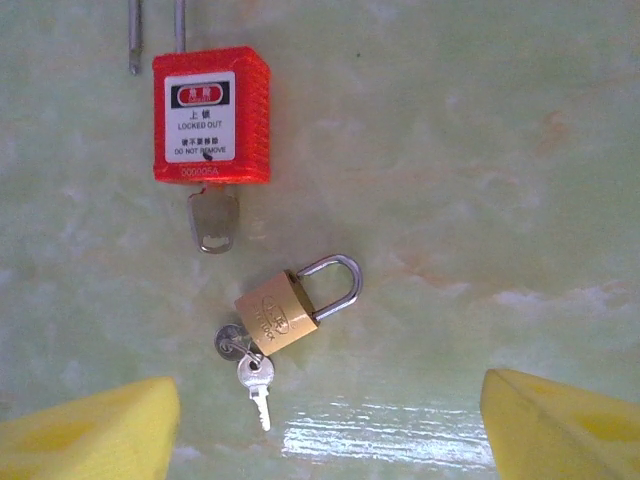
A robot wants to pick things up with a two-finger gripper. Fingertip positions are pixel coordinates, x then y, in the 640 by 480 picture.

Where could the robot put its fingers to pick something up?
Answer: [[233, 337], [331, 280]]

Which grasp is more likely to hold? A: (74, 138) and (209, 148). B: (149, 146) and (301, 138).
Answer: B

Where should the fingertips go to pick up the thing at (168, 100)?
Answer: [[149, 121], [301, 124]]

